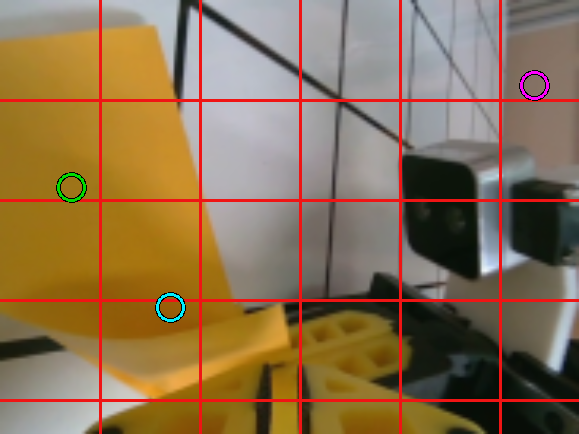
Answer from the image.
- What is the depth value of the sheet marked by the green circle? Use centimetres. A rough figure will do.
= 10
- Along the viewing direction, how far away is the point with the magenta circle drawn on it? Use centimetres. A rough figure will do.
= 67
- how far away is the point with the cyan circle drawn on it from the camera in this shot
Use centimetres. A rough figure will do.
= 12
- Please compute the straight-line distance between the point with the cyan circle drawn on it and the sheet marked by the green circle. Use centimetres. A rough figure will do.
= 4
